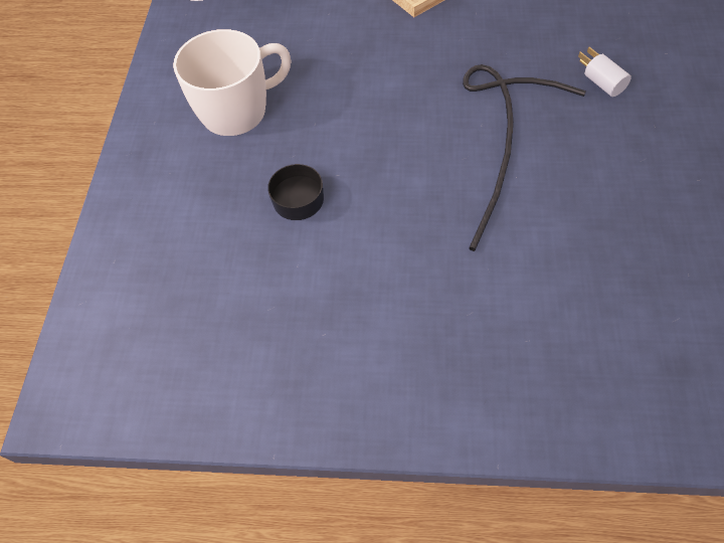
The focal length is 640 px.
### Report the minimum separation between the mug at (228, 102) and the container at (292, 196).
~7.7 cm

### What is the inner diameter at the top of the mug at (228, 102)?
~8.2 cm

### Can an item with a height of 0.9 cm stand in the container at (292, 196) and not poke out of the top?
yes

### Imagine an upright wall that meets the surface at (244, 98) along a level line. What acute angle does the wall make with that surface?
~2 deg

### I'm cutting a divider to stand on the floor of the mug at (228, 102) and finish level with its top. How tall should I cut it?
~7.1 cm

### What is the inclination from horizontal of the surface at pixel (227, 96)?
~89 deg

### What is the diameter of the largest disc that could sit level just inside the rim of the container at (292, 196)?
~5.1 cm

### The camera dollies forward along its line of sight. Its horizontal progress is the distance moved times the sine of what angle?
~30 deg

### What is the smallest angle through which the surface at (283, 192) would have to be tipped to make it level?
~0 deg

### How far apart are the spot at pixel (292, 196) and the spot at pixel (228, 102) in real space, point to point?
~11.3 cm

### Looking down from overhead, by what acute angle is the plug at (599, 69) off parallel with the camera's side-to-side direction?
~57 deg

